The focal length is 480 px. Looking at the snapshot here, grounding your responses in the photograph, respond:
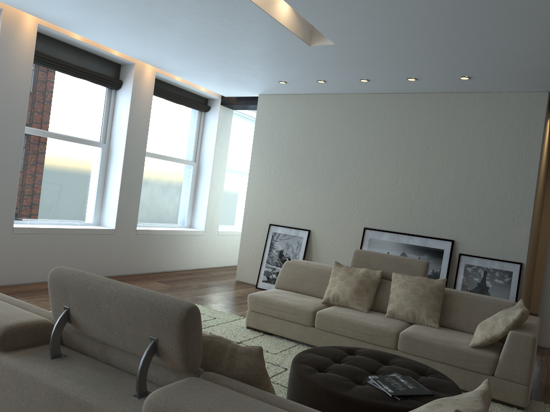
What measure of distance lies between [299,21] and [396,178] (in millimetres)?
2577

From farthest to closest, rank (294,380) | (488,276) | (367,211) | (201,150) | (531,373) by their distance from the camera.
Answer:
1. (201,150)
2. (367,211)
3. (488,276)
4. (531,373)
5. (294,380)

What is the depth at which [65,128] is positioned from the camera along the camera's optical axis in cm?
623

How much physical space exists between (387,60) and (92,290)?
423cm

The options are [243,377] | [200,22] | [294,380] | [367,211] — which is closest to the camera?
[243,377]

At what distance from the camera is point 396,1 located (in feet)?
12.1

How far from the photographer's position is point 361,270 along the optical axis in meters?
4.84

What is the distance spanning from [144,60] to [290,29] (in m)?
2.63

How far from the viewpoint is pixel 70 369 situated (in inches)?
72.7

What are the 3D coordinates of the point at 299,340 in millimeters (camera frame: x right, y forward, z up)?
(231, 4509, -1274)

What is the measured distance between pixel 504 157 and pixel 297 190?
2.82 metres

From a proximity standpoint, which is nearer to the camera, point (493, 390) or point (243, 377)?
point (243, 377)

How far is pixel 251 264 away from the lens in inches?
294

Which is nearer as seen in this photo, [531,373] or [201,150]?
[531,373]

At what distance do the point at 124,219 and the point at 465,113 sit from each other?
4789 mm

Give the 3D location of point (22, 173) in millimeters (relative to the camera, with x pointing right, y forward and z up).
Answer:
(-3059, 5779, 401)

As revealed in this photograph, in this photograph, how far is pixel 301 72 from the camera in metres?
6.00

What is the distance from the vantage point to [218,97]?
27.1ft

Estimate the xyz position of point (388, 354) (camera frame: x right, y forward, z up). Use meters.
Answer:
(0.81, 3.40, -1.06)

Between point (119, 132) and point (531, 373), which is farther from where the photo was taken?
point (119, 132)

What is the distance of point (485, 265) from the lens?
5.71 metres

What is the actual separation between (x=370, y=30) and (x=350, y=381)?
3095 millimetres

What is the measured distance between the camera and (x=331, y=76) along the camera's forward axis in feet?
19.8
